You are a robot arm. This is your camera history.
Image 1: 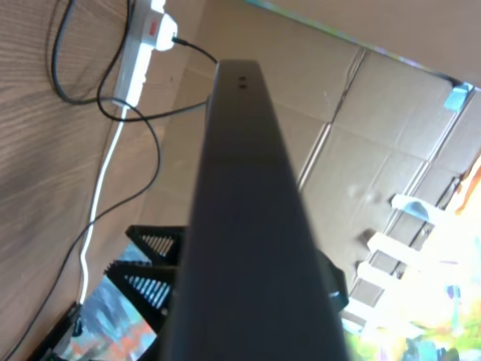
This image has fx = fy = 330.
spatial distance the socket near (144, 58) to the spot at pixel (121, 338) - 113.7 cm
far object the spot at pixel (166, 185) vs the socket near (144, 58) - the spot at pixel (166, 185)
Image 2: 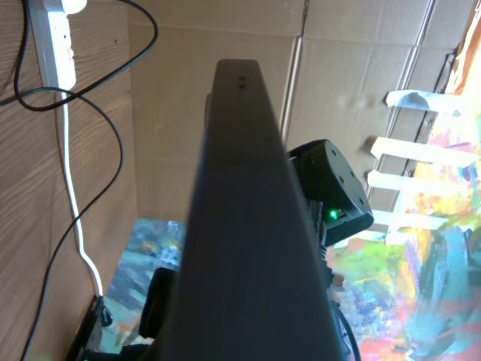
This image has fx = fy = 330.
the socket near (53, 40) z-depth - 40.5 cm
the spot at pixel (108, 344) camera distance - 132.0 cm
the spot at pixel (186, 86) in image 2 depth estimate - 89.8 cm
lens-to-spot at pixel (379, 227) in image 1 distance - 105.6 cm
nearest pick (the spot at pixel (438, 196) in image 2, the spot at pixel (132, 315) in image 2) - the spot at pixel (438, 196) in image 2
